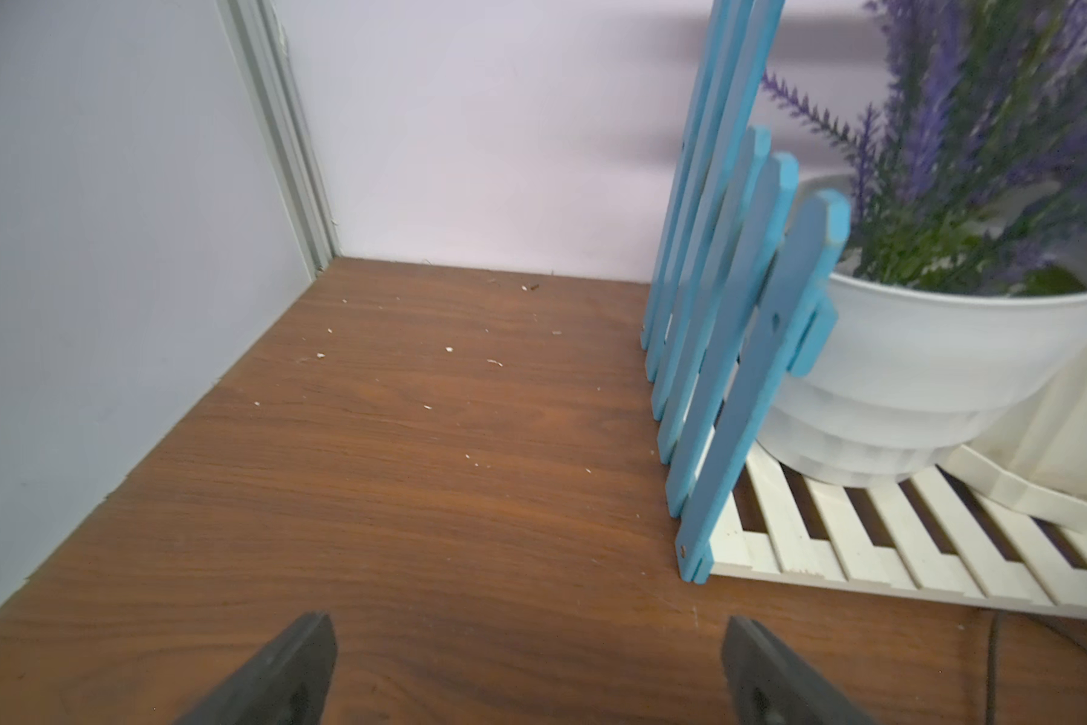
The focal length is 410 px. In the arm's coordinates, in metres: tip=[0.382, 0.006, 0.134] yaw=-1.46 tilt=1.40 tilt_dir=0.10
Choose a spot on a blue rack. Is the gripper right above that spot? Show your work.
Blue rack: at (766, 376)
Where the gripper would land: below the image
Error right in the image ≈ 0.092 m
Error up in the image ≈ 0.077 m
Image right, in the arm's axes = (cos(yaw), sin(yaw)) = (cos(-1.46), sin(-1.46)) = (0.111, -0.994)
Image up, in the arm's axes = (-sin(yaw), cos(yaw)) = (0.994, 0.111)
Move = error right · image right + error up · image up = 0.092 · (0.111, -0.994) + 0.077 · (0.994, 0.111) = (0.087, -0.083) m
Target = tip + move = (0.382, 0.006) + (0.087, -0.083) = (0.469, -0.077) m
Length of the move = √(0.087² + (-0.083)²) = 0.120 m
Lined up (within 0.02 m)? 0.120 ≥ 0.02, so no
